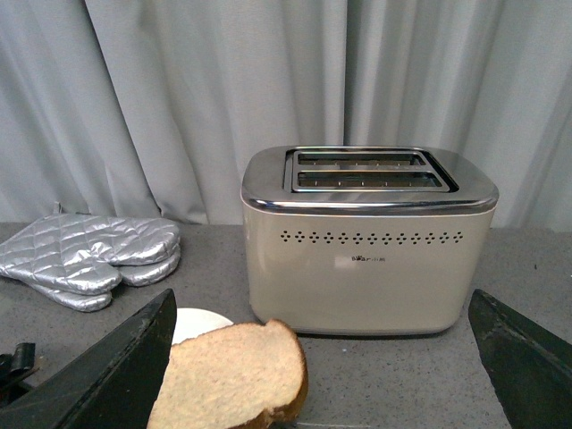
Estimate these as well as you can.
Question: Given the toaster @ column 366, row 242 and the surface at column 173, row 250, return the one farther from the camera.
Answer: surface at column 173, row 250

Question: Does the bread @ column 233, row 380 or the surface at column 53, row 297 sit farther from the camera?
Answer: surface at column 53, row 297

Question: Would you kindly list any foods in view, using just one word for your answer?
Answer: Bread

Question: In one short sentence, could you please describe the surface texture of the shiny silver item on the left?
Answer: It has a puffy, quilted texture.

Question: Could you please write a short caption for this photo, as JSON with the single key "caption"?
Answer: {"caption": "A slice of bread held in front of a cream and chrome toaster"}

